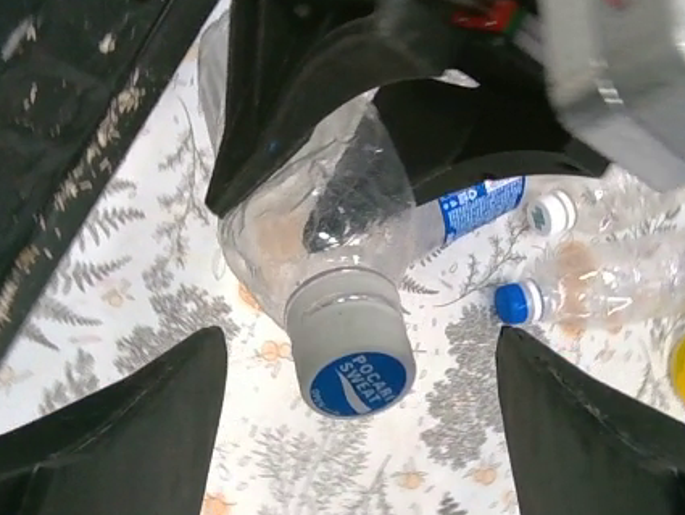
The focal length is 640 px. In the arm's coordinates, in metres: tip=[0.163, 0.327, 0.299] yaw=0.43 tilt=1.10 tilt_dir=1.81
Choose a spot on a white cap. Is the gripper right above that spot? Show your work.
White cap: at (344, 317)
Going straight down, the gripper lands at: (360, 342)
Error right in the image ≈ -0.002 m
Error up in the image ≈ 0.007 m
Image right, in the arm's axes = (cos(yaw), sin(yaw)) = (cos(0.43), sin(0.43)) = (0.909, 0.417)
Image up, in the arm's axes = (-sin(yaw), cos(yaw)) = (-0.417, 0.909)
Move = error right × image right + error up × image up = -0.002 × (0.909, 0.417) + 0.007 × (-0.417, 0.909) = (-0.005, 0.006) m
Goal = tip + move = (0.163, 0.327) + (-0.005, 0.006) = (0.158, 0.333) m
Length of the move = √((-0.005)² + 0.006²) = 0.008 m
Lined up (within 0.02 m)? 0.008 < 0.02, so yes
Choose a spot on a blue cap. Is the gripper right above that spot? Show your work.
Blue cap: at (513, 301)
Going straight down, the gripper lands at: (360, 342)
Error right in the image ≈ 0.202 m
Error up in the image ≈ 0.049 m
Image right, in the arm's axes = (cos(yaw), sin(yaw)) = (cos(0.43), sin(0.43)) = (0.909, 0.417)
Image up, in the arm's axes = (-sin(yaw), cos(yaw)) = (-0.417, 0.909)
Move = error right × image right + error up × image up = 0.202 × (0.909, 0.417) + 0.049 × (-0.417, 0.909) = (0.163, 0.129) m
Goal = tip + move = (0.163, 0.327) + (0.163, 0.129) = (0.326, 0.456) m
Length of the move = √(0.163² + 0.129²) = 0.208 m
Lined up (within 0.02 m)? 0.208 ≥ 0.02, so no
